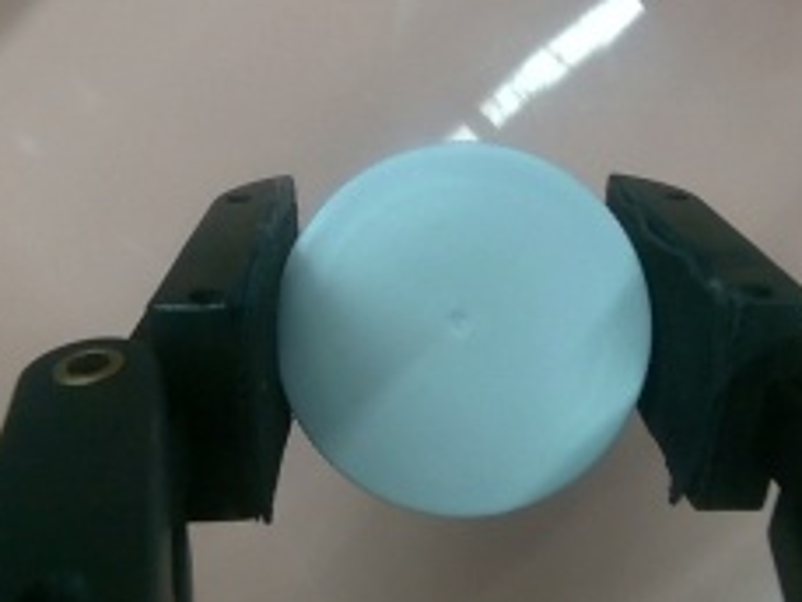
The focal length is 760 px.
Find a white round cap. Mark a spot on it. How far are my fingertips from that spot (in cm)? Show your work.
Where the fingertips would meet: at (444, 255), depth ≈ 10.8 cm
White round cap: at (467, 313), depth ≈ 7.5 cm
Forward = object depth − fingertip depth = 7.5 − 10.8 = -3.3 cm
Right of the fingertips ≈ 0.1 cm
Down from the fingertips ≈ 0.7 cm
Total distance = √(forward² + right² + down²) = √((-3.3)² + 0.1² + 0.7²) = 3.4 cm
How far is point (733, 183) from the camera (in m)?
0.14
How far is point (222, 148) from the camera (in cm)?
16.5
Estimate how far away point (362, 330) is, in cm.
7.7
